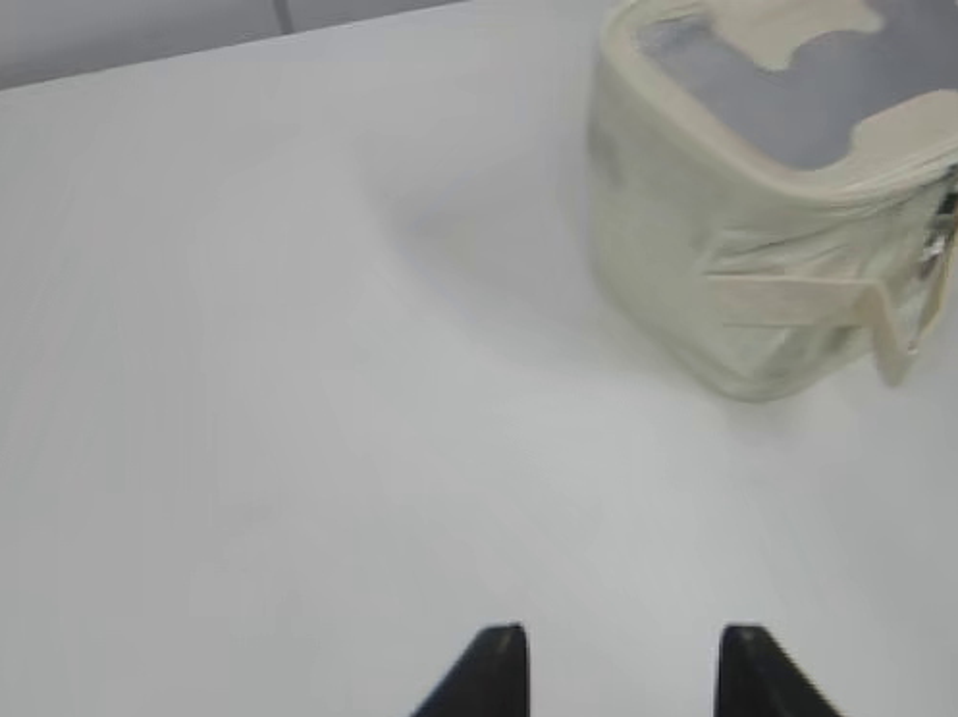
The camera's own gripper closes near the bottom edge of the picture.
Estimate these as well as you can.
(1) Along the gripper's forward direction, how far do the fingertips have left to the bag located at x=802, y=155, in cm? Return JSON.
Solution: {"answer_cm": 28.0}
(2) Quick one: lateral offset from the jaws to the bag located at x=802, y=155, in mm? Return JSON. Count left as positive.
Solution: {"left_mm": -73}
